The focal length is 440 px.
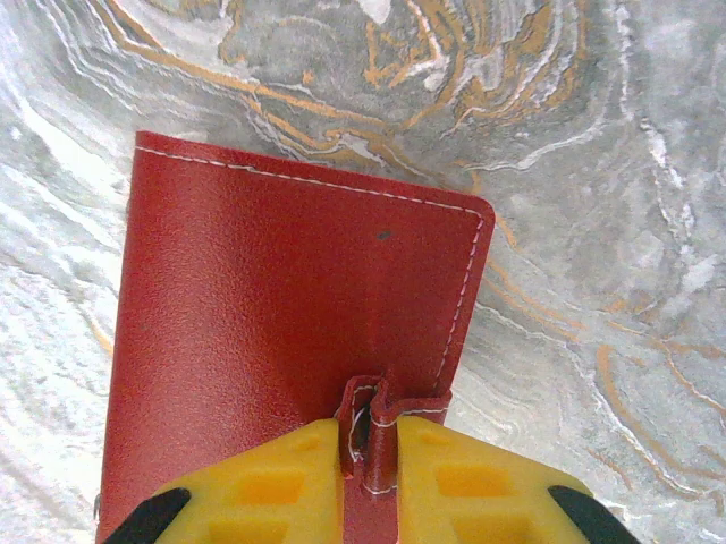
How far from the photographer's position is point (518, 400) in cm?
11.5

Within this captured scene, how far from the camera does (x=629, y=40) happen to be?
0.092 metres

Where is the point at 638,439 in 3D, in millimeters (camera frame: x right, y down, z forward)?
(72, 44, 115)

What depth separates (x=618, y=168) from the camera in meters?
0.098

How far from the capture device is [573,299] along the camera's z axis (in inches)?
4.21

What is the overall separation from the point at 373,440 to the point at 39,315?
0.324ft

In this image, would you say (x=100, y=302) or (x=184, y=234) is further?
(x=100, y=302)

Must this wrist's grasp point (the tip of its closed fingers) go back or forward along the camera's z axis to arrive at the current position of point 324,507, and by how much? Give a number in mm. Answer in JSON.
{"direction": "back", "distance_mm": 32}

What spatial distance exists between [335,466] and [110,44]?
0.341 ft

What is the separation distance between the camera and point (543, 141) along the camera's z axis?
98mm

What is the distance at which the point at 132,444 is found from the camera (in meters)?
0.102

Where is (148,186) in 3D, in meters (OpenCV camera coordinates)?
(-0.044, -0.018, 0.090)

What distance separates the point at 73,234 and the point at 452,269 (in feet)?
0.316

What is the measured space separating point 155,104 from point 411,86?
60mm

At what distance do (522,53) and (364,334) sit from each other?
0.228 ft

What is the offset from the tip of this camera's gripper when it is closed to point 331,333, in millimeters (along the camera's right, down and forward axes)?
(-8, -22, 3)

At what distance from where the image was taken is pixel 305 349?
0.097 metres

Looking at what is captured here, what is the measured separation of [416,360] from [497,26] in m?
0.074

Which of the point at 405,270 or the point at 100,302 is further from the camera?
the point at 100,302

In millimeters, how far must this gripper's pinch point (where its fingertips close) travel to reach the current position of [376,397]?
9

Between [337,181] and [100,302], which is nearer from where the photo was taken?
[337,181]

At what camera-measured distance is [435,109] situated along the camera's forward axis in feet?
0.323

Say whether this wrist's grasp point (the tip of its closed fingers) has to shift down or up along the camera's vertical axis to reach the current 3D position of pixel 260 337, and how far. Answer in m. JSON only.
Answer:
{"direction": "up", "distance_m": 0.021}

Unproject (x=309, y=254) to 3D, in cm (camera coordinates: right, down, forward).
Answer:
(-1.2, -0.4, 9.3)

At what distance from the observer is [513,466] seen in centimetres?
6.9
